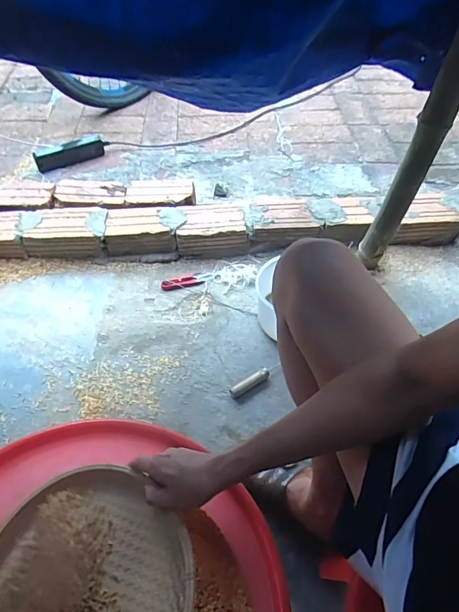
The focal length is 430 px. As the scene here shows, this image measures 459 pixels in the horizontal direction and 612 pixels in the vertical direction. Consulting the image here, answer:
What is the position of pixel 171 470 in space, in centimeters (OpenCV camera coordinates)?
(-6.1, 17.4, 45.1)

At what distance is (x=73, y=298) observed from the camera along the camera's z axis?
3.076 ft

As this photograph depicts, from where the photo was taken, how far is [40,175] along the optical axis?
1217 millimetres

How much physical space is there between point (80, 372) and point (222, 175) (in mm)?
714

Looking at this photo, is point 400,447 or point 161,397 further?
point 161,397

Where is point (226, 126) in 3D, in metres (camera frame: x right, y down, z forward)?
(-0.010, -0.580, 1.377)

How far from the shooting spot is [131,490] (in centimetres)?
50.9

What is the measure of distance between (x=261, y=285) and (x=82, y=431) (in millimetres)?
468

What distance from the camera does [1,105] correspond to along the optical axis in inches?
58.78

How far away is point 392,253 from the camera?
103.2 cm

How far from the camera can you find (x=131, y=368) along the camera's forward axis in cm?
83.1

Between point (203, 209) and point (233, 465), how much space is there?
72.2 centimetres

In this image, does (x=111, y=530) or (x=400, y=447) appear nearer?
(x=400, y=447)

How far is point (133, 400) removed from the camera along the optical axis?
786 millimetres

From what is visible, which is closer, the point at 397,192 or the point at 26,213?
the point at 397,192

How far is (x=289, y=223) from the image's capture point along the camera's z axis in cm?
101.3

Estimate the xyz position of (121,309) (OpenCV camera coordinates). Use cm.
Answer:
(-23.6, 0.8, 92.8)

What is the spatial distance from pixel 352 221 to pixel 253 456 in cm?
73.7

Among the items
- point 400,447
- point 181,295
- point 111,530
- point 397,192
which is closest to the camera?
point 400,447

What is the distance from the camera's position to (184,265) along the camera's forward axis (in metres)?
1.015

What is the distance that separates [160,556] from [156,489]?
2.61 inches

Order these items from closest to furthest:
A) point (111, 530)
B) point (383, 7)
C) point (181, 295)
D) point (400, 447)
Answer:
point (400, 447) < point (111, 530) < point (383, 7) < point (181, 295)

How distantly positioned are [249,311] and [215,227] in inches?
8.63
